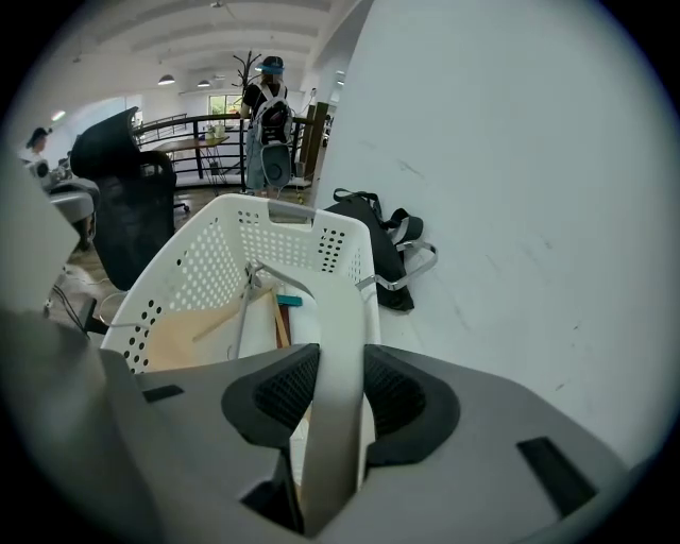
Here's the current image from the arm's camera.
What's the camera depth reading for the spot at pixel (322, 388)? Give it in metres. Around 0.094 metres
What's the camera depth reading for the spot at pixel (206, 272)? Give it in metres. Around 0.233 metres
What's the camera depth reading for the spot at pixel (415, 142)? Give it in metres. Around 0.341 metres
What's the camera depth reading for the spot at pixel (310, 259)? Give it in metres. Around 0.326 metres
What's the camera depth reading for the spot at pixel (320, 184)? Give it in metres. Around 1.165 metres
